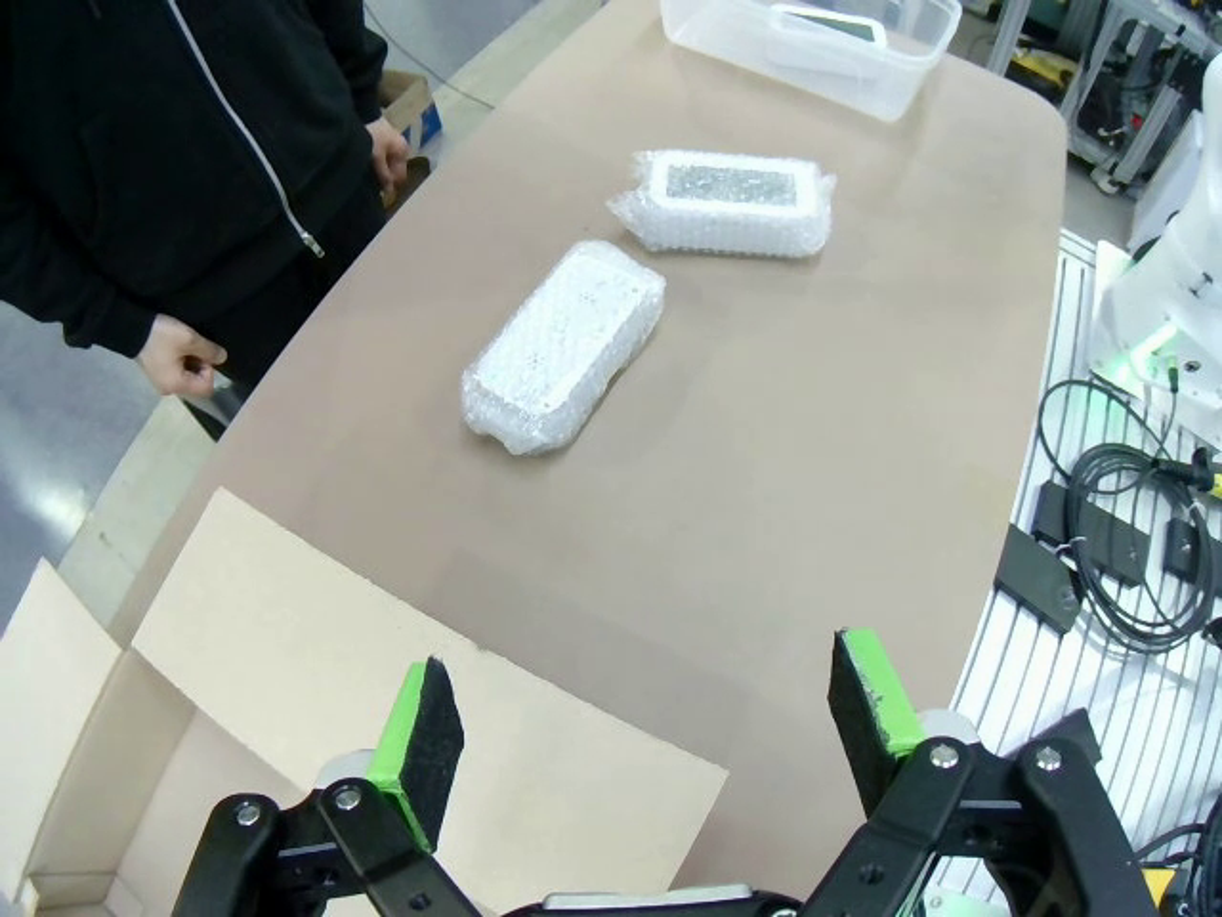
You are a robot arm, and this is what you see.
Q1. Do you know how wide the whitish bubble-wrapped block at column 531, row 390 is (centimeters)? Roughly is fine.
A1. 8

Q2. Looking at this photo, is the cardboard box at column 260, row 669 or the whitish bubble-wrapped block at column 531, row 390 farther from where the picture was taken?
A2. whitish bubble-wrapped block

